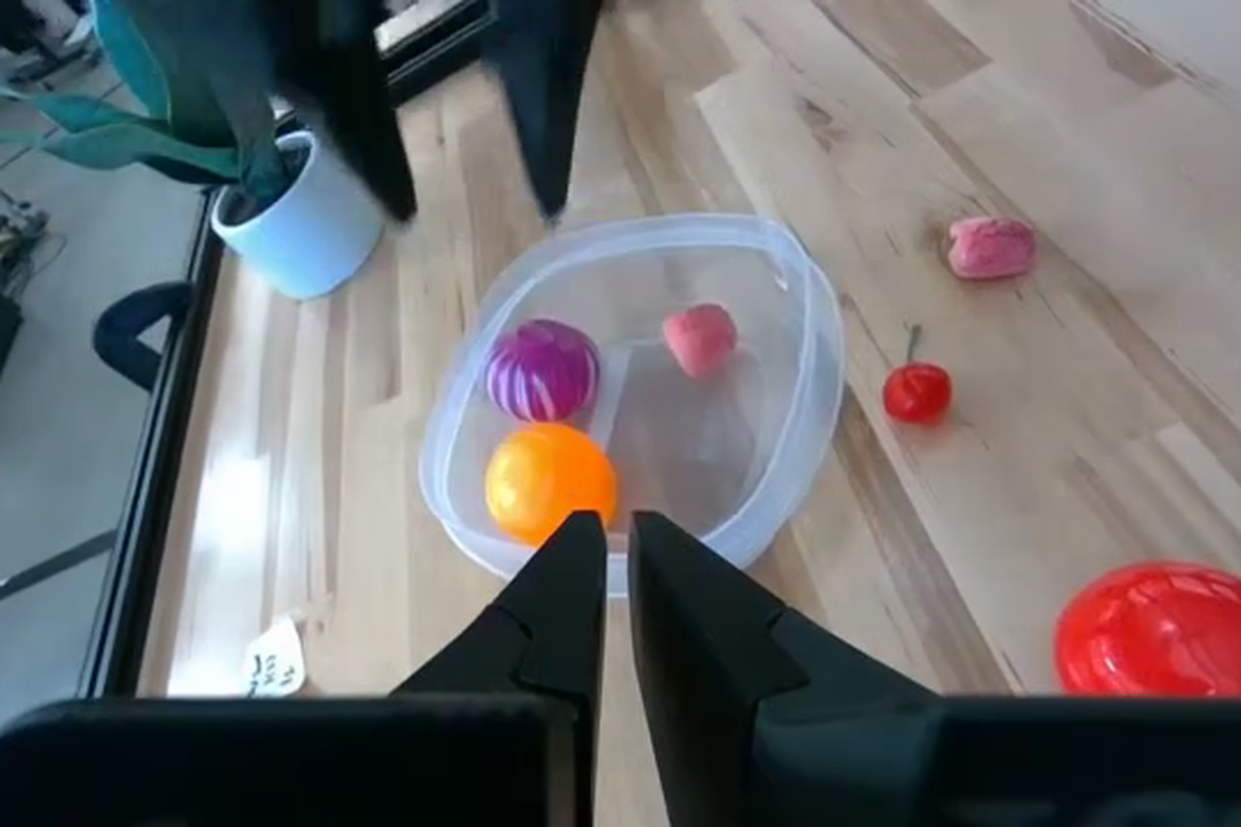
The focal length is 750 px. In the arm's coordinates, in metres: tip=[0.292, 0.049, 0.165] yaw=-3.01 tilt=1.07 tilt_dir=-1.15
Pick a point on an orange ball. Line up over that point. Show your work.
Orange ball: at (550, 472)
Where the gripper would land: (848, 774)
Error right in the picture ≈ -0.082 m
Error up in the picture ≈ 0.112 m
Picture right, in the arm's axes = (cos(yaw), sin(yaw)) = (cos(-3.01), sin(-3.01)) = (-0.991, -0.131)
Picture up, in the arm's axes = (-sin(yaw), cos(yaw)) = (0.131, -0.991)
Move = error right · picture right + error up · picture up = -0.082 · (-0.991, -0.131) + 0.112 · (0.131, -0.991) = (0.096, -0.100) m
Target = tip + move = (0.292, 0.049) + (0.096, -0.100) = (0.388, -0.051) m
Length of the move = √(0.096² + (-0.100)²) = 0.139 m
Lined up already (within 0.02 m)? 0.139 ≥ 0.02, so no
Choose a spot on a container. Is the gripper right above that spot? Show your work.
Container: at (715, 439)
Where the gripper would land: (848, 774)
Error right in the picture ≈ -0.025 m
Error up in the picture ≈ 0.132 m
Picture right, in the arm's axes = (cos(yaw), sin(yaw)) = (cos(-3.01), sin(-3.01)) = (-0.991, -0.131)
Picture up, in the arm's axes = (-sin(yaw), cos(yaw)) = (0.131, -0.991)
Move = error right · picture right + error up · picture up = -0.025 · (-0.991, -0.131) + 0.132 · (0.131, -0.991) = (0.042, -0.128) m
Target = tip + move = (0.292, 0.049) + (0.042, -0.128) = (0.334, -0.079) m
Length of the move = √(0.042² + (-0.128)²) = 0.135 m
Lined up (within 0.02 m)? 0.135 ≥ 0.02, so no
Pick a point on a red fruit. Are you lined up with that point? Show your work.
Red fruit: at (918, 382)
Where the gripper would land: (848, 774)
Error right in the picture ≈ 0.056 m
Error up in the picture ≈ 0.125 m
Picture right, in the arm's axes = (cos(yaw), sin(yaw)) = (cos(-3.01), sin(-3.01)) = (-0.991, -0.131)
Picture up, in the arm's axes = (-sin(yaw), cos(yaw)) = (0.131, -0.991)
Move = error right · picture right + error up · picture up = 0.056 · (-0.991, -0.131) + 0.125 · (0.131, -0.991) = (-0.039, -0.131) m
Target = tip + move = (0.292, 0.049) + (-0.039, -0.131) = (0.253, -0.082) m
Length of the move = √((-0.039)² + (-0.131)²) = 0.137 m
Lined up (within 0.02 m)? 0.137 ≥ 0.02, so no
